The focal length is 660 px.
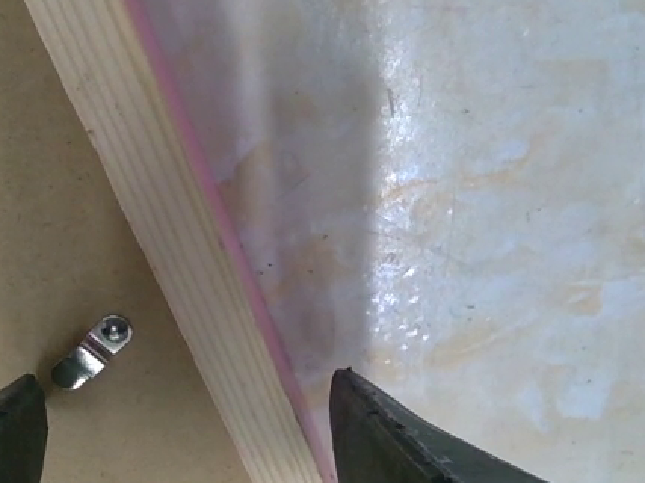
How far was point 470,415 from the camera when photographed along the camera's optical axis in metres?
0.168

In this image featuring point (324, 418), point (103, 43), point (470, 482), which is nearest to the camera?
point (470, 482)

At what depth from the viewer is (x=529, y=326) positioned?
0.525 ft

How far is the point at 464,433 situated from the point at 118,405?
8.7 cm

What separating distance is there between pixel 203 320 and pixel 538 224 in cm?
7.5

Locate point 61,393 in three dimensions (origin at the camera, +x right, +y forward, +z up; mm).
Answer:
(-64, 150, -37)

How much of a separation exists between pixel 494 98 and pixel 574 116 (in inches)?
0.67

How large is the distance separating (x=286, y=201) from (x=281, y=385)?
42 mm

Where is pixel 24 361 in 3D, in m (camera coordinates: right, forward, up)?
(-0.071, 0.146, -0.029)

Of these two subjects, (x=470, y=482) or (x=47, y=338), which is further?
(x=47, y=338)

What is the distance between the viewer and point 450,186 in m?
0.145

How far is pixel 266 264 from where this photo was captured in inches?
5.74

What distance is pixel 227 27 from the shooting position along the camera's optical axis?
12.7 centimetres

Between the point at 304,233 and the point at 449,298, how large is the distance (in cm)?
3.7

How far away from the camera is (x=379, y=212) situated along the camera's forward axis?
14.5 centimetres

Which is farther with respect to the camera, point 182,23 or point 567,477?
point 567,477

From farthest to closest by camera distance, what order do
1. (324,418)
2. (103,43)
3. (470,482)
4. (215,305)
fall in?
(324,418), (215,305), (103,43), (470,482)

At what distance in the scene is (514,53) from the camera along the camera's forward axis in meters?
0.137

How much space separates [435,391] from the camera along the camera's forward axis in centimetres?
16.4

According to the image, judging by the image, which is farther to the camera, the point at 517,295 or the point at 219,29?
the point at 517,295

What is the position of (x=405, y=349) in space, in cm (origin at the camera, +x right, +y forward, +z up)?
(1.9, 15.8, -2.6)

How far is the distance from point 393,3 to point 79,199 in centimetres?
7.3

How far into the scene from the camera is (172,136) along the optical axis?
0.420 feet
